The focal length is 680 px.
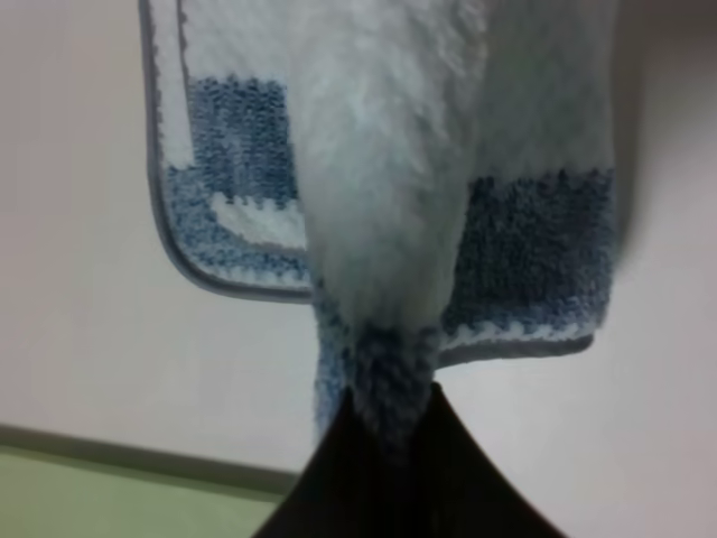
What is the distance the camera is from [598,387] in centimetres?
24.4

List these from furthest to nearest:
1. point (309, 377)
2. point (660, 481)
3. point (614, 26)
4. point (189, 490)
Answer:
point (189, 490) > point (309, 377) > point (660, 481) > point (614, 26)

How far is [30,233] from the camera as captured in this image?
31.4 cm

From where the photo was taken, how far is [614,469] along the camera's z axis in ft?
0.821

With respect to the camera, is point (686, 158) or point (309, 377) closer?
point (686, 158)

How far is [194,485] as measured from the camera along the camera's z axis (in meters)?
0.319

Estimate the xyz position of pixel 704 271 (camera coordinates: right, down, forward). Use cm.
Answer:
(11.2, 0.2, 22.3)

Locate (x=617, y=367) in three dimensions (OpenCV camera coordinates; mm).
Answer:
(91, 35, 240)

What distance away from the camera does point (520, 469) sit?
26.3 cm

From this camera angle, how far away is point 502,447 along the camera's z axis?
10.36 inches

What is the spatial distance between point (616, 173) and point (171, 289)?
0.604ft

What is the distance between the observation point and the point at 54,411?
0.340 m

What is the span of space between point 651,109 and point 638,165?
0.058 ft

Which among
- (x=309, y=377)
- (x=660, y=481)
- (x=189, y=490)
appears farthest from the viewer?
(x=189, y=490)

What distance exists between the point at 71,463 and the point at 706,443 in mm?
286

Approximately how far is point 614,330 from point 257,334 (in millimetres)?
140

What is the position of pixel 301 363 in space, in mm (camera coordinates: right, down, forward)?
(-23, 41, 284)

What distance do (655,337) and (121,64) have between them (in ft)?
0.734

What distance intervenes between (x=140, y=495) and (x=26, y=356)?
0.288ft

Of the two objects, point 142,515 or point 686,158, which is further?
point 142,515

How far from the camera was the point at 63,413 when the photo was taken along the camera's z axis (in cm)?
33.8

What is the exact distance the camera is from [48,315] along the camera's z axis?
324 millimetres
